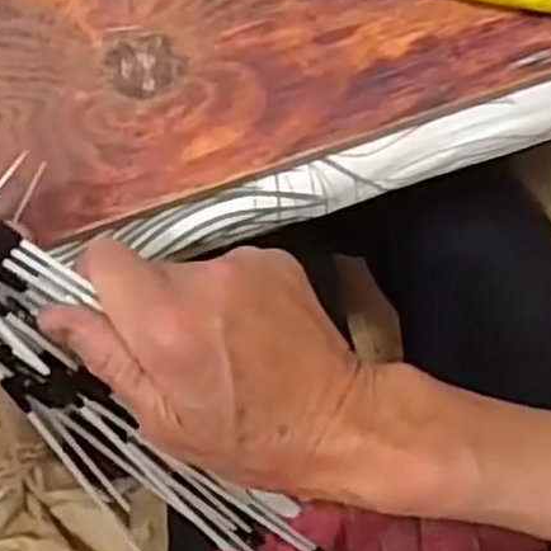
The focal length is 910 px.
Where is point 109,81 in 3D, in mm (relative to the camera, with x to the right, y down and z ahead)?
(-69, -81, 383)

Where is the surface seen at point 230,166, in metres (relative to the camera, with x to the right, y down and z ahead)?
(-0.018, -0.045, 0.374)

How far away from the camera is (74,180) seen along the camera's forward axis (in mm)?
380

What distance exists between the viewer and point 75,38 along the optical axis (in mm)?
387

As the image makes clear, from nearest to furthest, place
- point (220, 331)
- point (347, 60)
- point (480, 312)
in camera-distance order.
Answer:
1. point (220, 331)
2. point (347, 60)
3. point (480, 312)

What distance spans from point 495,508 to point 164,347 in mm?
131

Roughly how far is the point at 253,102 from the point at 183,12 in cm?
5.0

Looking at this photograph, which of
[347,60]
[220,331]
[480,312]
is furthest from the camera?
[480,312]

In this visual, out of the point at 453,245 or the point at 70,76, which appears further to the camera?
the point at 453,245

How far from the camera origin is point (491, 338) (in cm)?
58.7

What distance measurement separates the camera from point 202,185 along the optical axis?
0.377m

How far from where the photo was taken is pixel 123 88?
1.252ft

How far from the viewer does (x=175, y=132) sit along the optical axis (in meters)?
0.377

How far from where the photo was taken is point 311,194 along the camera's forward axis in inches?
15.27

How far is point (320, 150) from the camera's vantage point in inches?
14.61

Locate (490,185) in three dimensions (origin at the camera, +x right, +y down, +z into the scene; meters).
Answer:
(0.139, -0.058, 0.576)

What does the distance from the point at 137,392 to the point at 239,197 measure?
0.099 metres

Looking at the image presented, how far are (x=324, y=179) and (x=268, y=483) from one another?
130mm

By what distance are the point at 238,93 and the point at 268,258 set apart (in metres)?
0.075

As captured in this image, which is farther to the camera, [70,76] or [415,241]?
[415,241]

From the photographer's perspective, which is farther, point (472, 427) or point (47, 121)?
point (47, 121)

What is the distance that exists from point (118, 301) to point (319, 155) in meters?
0.105

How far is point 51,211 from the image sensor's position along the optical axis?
1.238 feet
